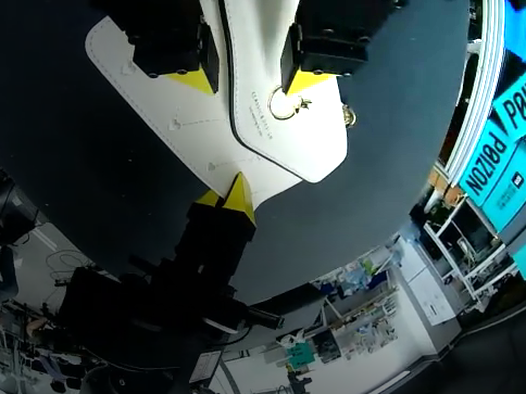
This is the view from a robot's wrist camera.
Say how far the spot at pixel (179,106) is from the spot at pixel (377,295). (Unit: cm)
502.4
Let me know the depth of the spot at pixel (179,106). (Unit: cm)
13.2
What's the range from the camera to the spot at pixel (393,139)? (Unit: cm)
31.5
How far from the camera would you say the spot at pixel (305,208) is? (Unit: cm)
35.4
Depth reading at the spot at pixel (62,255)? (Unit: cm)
126.7
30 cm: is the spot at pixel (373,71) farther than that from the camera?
No.
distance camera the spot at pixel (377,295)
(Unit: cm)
399.6
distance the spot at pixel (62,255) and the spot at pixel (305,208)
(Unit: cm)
194.1
